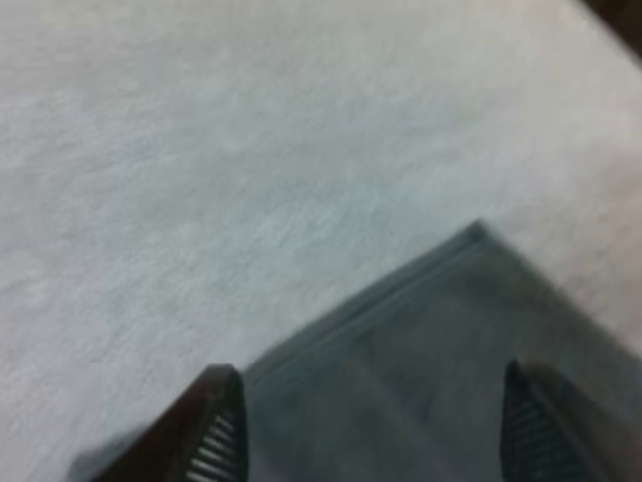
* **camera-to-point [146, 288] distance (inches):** 11.2
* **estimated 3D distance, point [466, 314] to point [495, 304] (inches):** 0.8
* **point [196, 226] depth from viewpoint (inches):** 12.2
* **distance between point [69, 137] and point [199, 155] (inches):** 2.2
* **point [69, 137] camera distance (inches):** 12.3
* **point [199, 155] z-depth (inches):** 13.2
